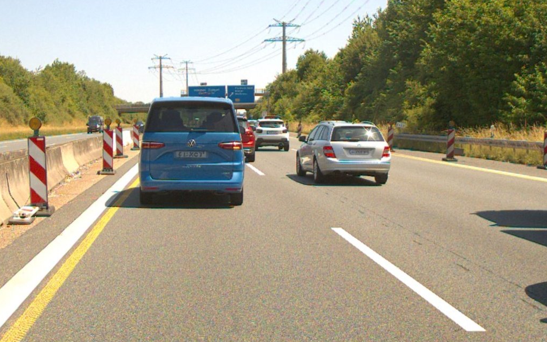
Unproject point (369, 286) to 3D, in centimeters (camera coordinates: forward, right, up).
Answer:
(817, 88, -101)

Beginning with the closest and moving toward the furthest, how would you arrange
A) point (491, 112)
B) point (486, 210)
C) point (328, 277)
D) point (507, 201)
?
point (328, 277) < point (486, 210) < point (507, 201) < point (491, 112)

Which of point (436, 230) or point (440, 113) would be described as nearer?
point (436, 230)

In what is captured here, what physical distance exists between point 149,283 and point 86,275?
78 centimetres

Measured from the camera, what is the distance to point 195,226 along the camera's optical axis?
487 inches

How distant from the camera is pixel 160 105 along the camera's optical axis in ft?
48.4

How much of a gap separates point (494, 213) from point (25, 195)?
7636 millimetres

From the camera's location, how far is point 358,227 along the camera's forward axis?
12.5 metres

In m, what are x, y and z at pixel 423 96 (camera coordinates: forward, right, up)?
(58.61, 10.02, 4.80)

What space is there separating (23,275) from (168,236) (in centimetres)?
316

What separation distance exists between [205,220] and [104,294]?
5.56 m

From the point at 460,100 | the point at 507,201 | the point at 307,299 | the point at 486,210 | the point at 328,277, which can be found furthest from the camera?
the point at 460,100

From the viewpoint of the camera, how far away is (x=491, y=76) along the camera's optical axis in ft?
147

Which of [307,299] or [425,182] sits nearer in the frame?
[307,299]

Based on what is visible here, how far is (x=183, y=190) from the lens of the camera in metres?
14.7

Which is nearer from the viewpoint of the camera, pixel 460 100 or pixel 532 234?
pixel 532 234

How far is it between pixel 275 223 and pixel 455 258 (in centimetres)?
364

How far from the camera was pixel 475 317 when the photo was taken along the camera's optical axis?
6.92 meters

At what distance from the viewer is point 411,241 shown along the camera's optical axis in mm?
10984

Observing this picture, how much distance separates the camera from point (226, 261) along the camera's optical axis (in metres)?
9.37

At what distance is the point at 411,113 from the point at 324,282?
50.1 meters

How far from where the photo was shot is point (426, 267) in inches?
363

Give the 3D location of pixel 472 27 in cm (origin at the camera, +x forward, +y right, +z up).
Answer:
(4678, 1063, 734)
